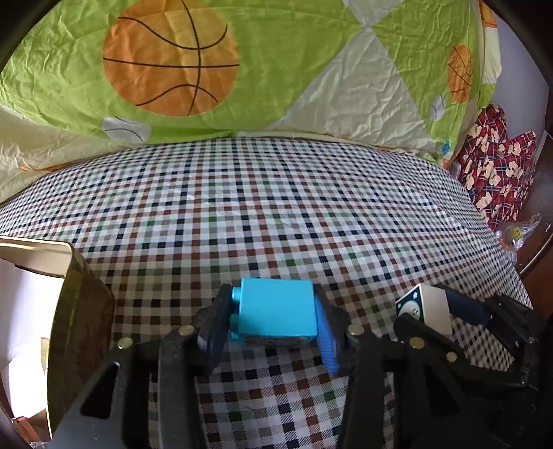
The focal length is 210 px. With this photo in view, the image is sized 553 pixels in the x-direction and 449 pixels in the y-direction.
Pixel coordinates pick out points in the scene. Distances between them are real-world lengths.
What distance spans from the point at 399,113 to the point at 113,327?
46.5cm

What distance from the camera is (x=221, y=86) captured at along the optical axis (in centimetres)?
19.0

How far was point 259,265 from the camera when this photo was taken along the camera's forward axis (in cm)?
15.0

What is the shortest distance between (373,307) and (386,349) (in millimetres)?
77

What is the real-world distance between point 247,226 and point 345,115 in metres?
0.239

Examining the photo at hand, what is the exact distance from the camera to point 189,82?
172 mm

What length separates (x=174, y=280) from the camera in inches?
5.15

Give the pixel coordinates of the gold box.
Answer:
(79,328)

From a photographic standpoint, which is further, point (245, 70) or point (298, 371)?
point (245, 70)

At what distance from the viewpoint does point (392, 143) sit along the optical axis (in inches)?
12.94

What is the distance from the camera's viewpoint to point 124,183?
0.186 meters

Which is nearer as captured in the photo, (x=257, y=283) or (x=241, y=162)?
(x=257, y=283)

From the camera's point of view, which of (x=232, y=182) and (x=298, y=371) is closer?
(x=298, y=371)

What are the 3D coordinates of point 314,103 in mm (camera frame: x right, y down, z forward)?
(59, -179, 241)

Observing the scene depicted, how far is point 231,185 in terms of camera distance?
0.203 m

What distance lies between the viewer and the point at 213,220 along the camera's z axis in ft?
0.562

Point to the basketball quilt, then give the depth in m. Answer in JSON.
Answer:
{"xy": [241, 69], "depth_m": 0.180}

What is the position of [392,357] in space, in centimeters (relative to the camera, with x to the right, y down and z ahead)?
(4.8, 4.7, 6.2)

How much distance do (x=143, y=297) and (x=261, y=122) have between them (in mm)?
241
